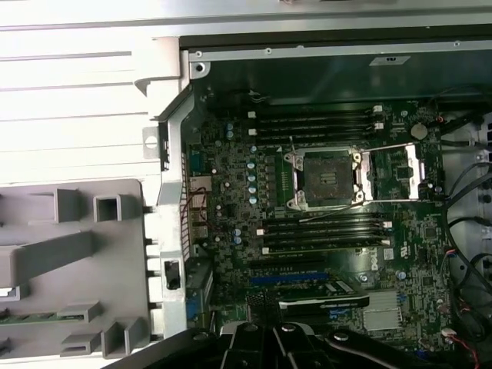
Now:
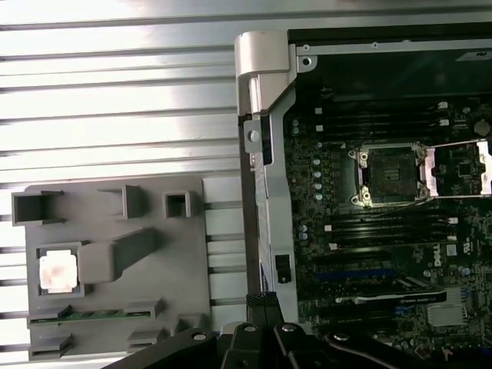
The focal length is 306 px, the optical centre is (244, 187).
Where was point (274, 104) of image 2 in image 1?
[169, 111]
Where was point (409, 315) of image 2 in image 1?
[345, 319]
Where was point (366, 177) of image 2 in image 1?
[301, 181]
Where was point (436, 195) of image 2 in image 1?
[371, 199]
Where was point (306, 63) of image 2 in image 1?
[199, 69]
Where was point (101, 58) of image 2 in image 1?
[41, 62]
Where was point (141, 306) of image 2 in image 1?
[75, 309]
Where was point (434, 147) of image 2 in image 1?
[369, 151]
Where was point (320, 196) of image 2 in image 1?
[254, 200]
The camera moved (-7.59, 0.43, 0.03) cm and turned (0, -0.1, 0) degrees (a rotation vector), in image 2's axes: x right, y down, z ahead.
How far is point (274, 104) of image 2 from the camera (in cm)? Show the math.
In image 1: (169, 111)
Lens distortion: small
Without the rotation = (169, 111) rotated by (0, 0.1, 0) degrees = (170, 111)
Shift in x = 170 - 274 = -104 px
Pixels from centre = 170 - 244 = -74 px
Depth = (focal length × move right - pixels from centre × move ahead) / shift = (306 × (-7.59) - (-74) × 0.03) / (-104) = (-2322.54 - (-2.22)) / (-104) = -2320.32 / (-104) = 22.3 cm
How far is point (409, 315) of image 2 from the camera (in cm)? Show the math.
In image 1: (345, 319)
Lens distortion: small
Without the rotation = (345, 319) rotated by (0, 0.1, 0) degrees = (346, 319)
Shift in x = 346 - 409 = -63 px
Pixels from centre = 346 - 244 = 102 px
Depth = (focal length × move right - pixels from centre × move ahead) / shift = (306 × (-7.59) - 102 × 0.03) / (-63) = (-2322.54 - 3.06) / (-63) = -2325.6 / (-63) = 36.9 cm
